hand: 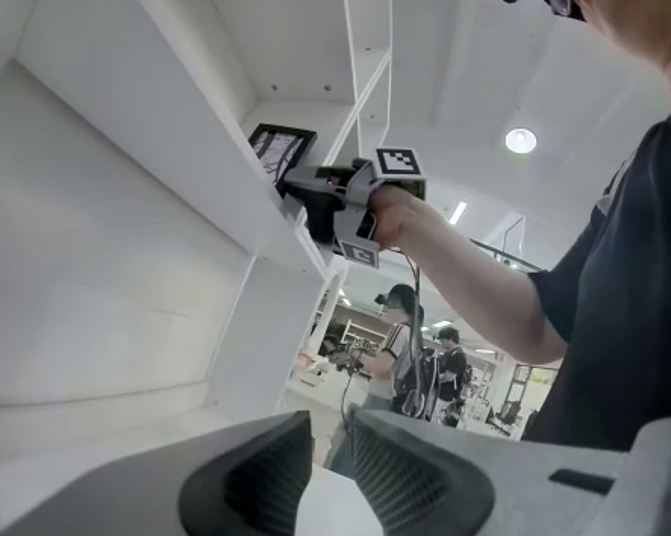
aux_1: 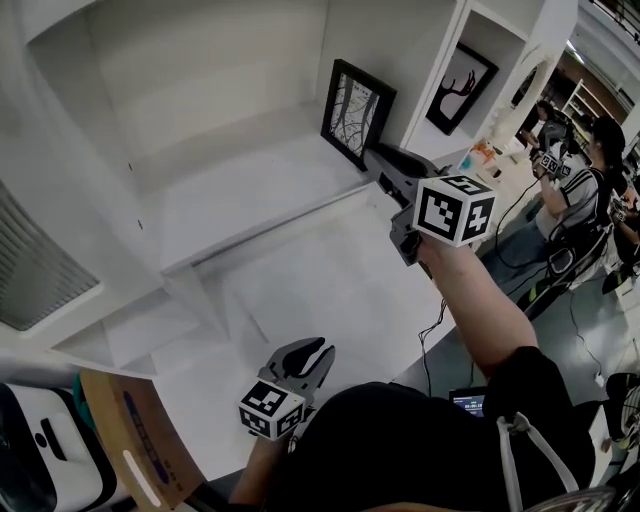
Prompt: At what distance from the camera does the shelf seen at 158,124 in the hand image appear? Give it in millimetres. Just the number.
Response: 190

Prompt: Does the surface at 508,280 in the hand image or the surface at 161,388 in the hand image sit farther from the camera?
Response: surface at 161,388 in the hand image

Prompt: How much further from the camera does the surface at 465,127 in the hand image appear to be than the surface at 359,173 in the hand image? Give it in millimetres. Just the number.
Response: 3570

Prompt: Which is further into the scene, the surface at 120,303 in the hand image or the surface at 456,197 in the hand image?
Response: surface at 456,197 in the hand image

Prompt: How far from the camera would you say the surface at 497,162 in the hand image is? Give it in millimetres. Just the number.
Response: 3977

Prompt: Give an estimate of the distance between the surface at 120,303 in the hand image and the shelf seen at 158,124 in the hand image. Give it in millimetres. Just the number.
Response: 319

